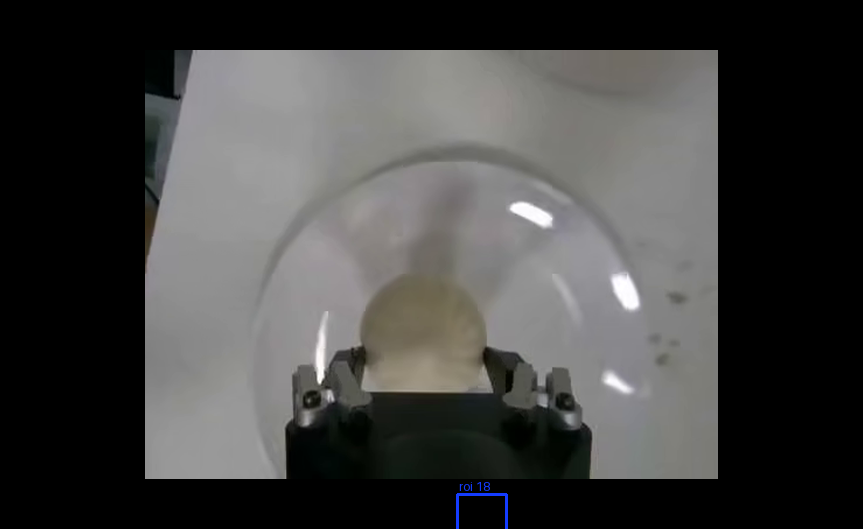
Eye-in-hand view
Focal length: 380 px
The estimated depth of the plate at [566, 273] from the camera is 32.2cm.
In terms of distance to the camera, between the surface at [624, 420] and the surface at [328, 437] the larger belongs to the surface at [624, 420].
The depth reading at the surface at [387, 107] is 30.6cm.
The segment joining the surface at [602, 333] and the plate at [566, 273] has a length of 6.1cm.
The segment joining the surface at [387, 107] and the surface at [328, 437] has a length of 25.5cm.
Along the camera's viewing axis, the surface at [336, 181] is 30.0cm out.
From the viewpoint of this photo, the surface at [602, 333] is 32.9cm away.
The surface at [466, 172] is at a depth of 29.1cm.
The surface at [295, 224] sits 29.6cm from the camera.
